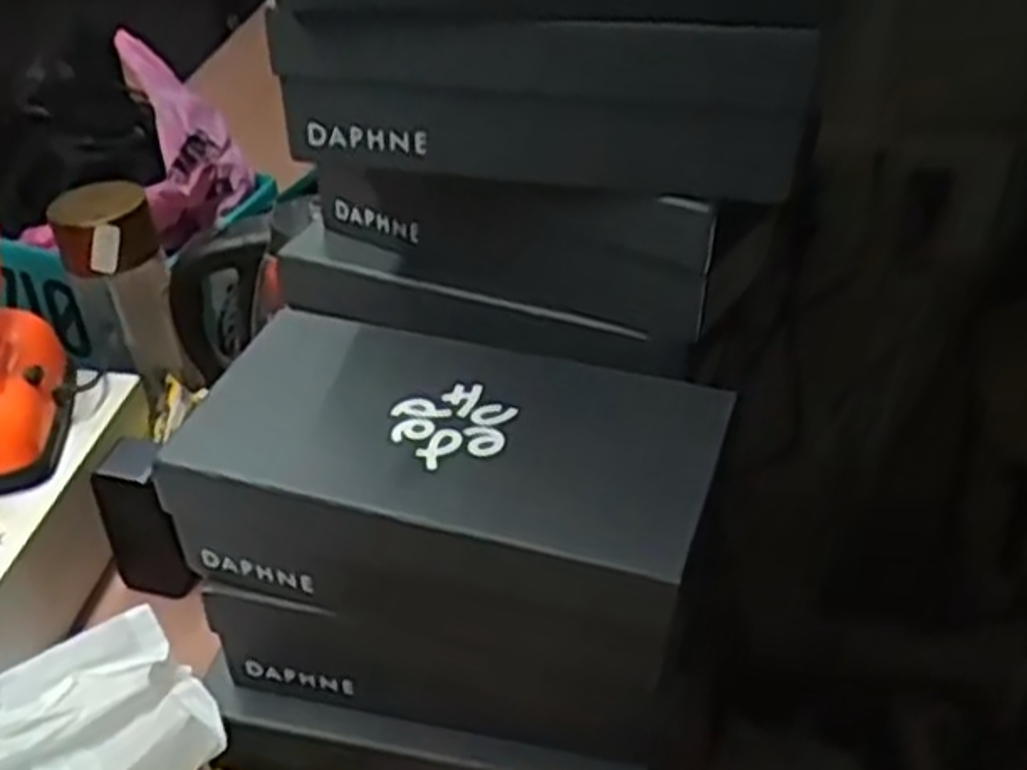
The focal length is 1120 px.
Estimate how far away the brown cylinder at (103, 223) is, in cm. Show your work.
Edges: (55, 243), (150, 213)
Actual size ≈ 8.5 cm
Size in pixels = √((150 − 55)² + (243 − 213)²) = 100 px
Distance from the camera = focal length × actual size ÷ size in pixels = 1120 × 8.5 ÷ 100 = 95.2 cm
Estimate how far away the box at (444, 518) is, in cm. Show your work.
Edges: (162, 448), (690, 555)
Actual size ≈ 32.0 cm
Size in pixels = √((690 − 162)² + (555 − 448)²) = 539 px
Distance from the camera = focal length × actual size ÷ size in pixels = 1120 × 32.0 ÷ 539 = 66.5 cm
